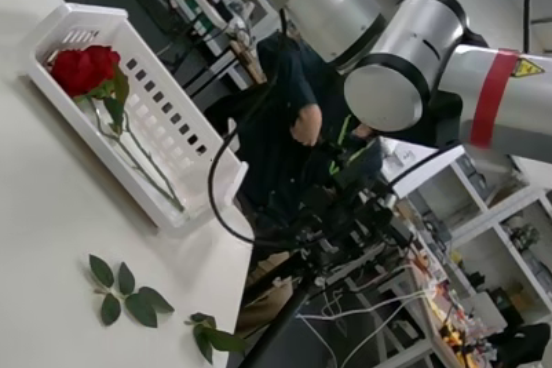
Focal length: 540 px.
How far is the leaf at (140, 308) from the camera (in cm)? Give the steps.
Real span ≈ 5.2 cm
Edges: (128, 296), (156, 324)
Span in the image = √((156 - 128)² + (324 - 296)²) = 40 px
Distance = focal length · real span / span in the image = 540 · 5.2 / 40 = 70.2 cm
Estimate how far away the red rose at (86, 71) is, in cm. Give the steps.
Real span ≈ 6.3 cm
Edges: (83, 50), (90, 91)
Span in the image = √((90 - 83)² + (91 - 50)²) = 42 px
Distance = focal length · real span / span in the image = 540 · 6.3 / 42 = 81.0 cm
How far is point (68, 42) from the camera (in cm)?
83.5
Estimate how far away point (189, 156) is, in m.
1.031
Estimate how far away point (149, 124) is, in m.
1.016
